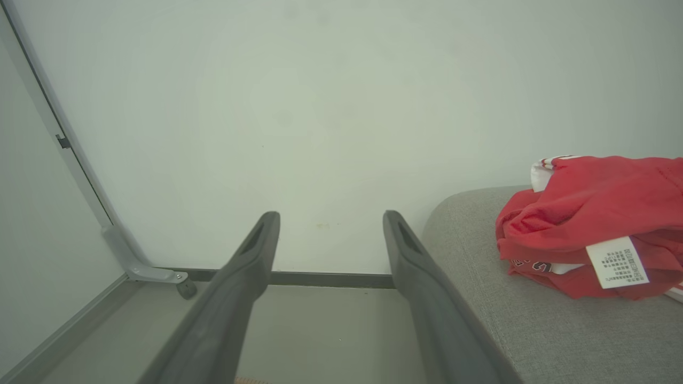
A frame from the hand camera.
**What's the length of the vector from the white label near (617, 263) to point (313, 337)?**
58.5 cm

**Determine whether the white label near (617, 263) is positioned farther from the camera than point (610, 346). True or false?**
false

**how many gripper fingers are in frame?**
two

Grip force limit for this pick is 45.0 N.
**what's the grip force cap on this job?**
45.0 N

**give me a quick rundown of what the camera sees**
Two dark gripper fingers point forward toward a plain pale wall and a grey floor. On the right, a crumpled red cloth item with a white tag sits on a grey upholstered surface. At left there's a white panel on a stand with a caster wheel.

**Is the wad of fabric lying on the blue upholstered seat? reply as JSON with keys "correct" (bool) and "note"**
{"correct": false, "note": "the upholstered surface under the fabric is grey, not blue"}

